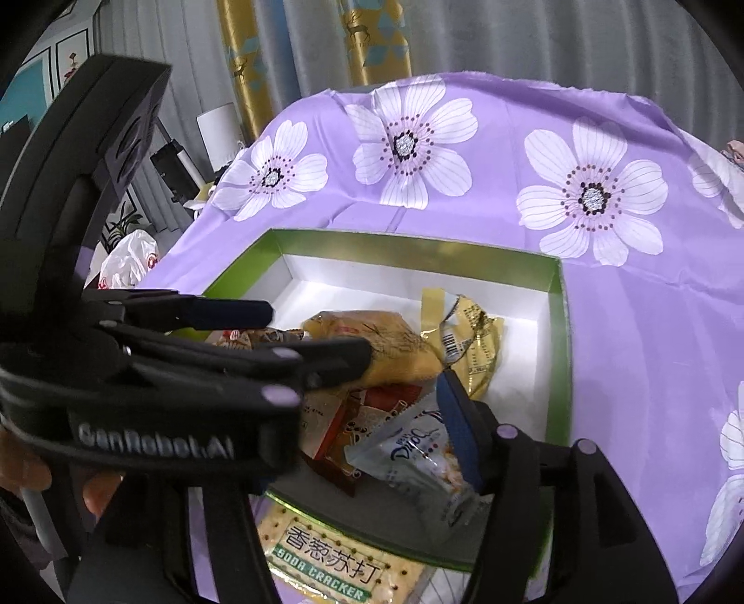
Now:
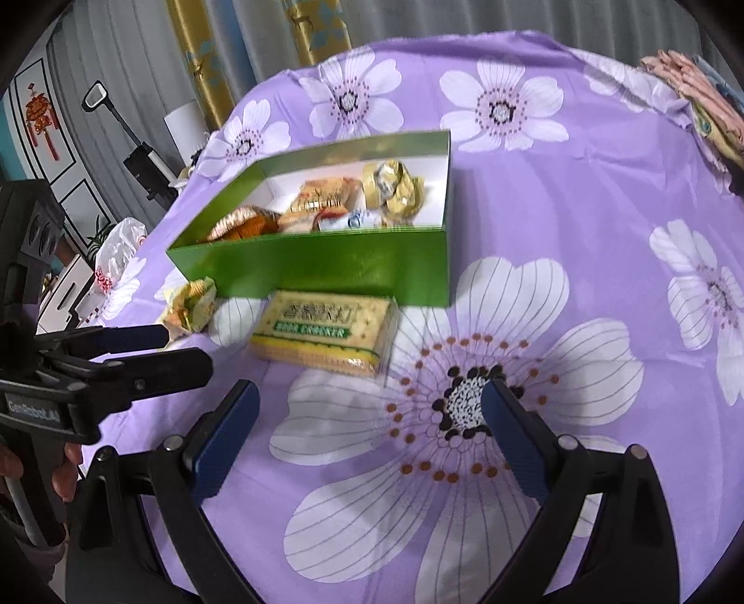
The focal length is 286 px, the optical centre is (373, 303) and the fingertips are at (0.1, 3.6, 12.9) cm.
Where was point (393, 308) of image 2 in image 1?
[427, 571]
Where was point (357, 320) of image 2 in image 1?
[382, 583]
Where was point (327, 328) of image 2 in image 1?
[342, 582]
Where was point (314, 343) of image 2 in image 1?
[324, 593]
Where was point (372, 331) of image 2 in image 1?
[399, 598]
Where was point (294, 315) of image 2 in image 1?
[300, 546]
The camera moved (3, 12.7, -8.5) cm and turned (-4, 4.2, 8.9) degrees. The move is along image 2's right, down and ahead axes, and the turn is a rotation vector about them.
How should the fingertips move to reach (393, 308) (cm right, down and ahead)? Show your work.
Match in image 1: (427, 571)
Lens distortion: too large to triangulate
Depth by eye ≈ 20.0 cm
Right of the camera = (x − centre x) × depth / focal length = (393 − 373) × 20.0 / 286 = 1.4 cm
Down from the camera = (y − centre y) × depth / focal length = (308 − 303) × 20.0 / 286 = 0.3 cm
From the fingertips = (right, down, depth) − fingertips = (1.4, 0.3, 20.0) − (0.1, 3.6, 12.9) = (1.3, -3.3, 7.1) cm
Between the fingers? no
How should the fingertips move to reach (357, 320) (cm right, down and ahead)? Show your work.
Match in image 1: (382, 583)
Lens distortion: too large to triangulate
Depth by eye ≈ 19.1 cm
Right of the camera = (x − centre x) × depth / focal length = (357 − 373) × 19.1 / 286 = -1.1 cm
Down from the camera = (y − centre y) × depth / focal length = (320 − 303) × 19.1 / 286 = 1.1 cm
From the fingertips = (right, down, depth) − fingertips = (-1.1, 1.1, 19.1) − (0.1, 3.6, 12.9) = (-1.2, -2.5, 6.2) cm
Between the fingers? no
